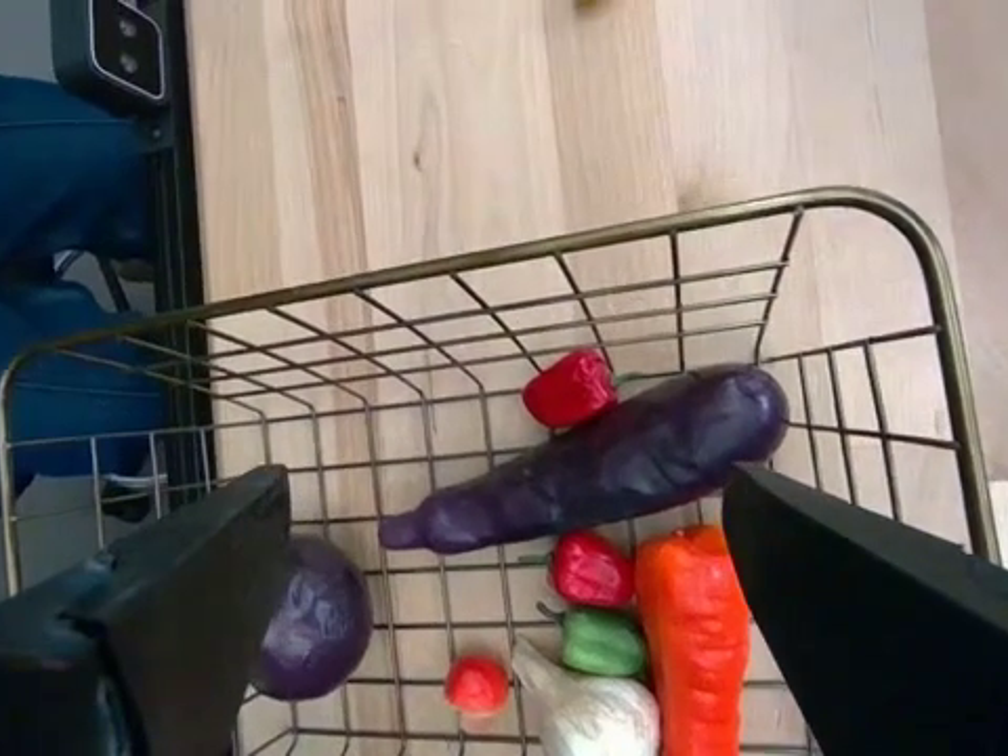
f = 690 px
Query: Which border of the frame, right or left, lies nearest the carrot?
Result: right
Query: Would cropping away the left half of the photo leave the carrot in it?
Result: yes
